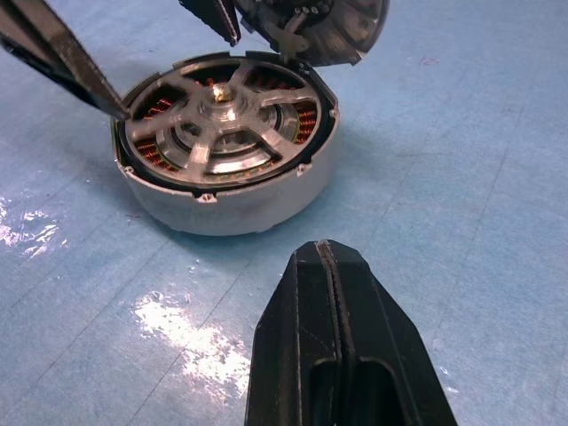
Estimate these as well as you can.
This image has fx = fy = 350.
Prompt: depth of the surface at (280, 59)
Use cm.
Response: I'd say 16.7 cm.

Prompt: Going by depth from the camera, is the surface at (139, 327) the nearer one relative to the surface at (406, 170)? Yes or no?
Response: Yes

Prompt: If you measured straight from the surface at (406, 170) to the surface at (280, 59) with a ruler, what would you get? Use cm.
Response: ~8.0 cm

